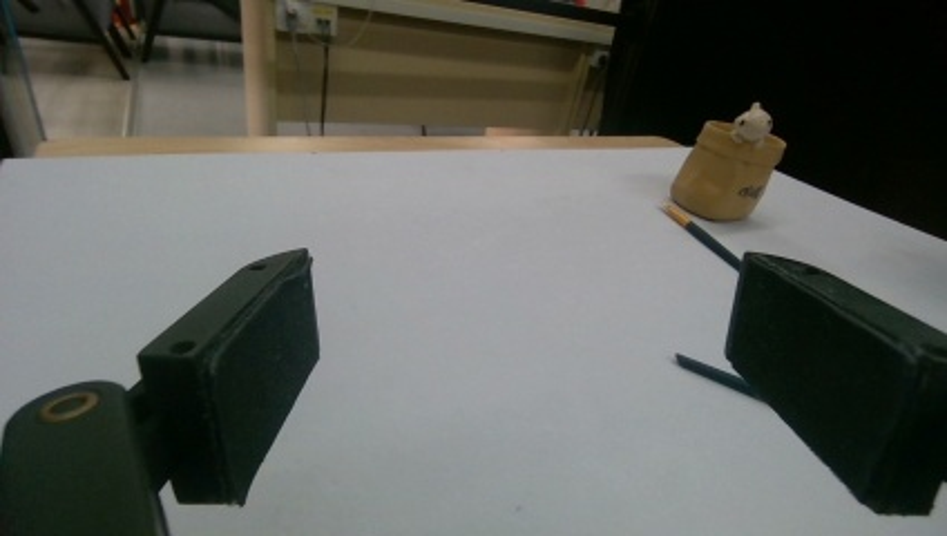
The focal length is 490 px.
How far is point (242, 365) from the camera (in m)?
0.070
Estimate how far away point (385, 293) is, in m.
0.268
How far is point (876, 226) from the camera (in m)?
0.516
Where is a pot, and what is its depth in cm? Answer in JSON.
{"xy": [729, 170], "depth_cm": 42.7}
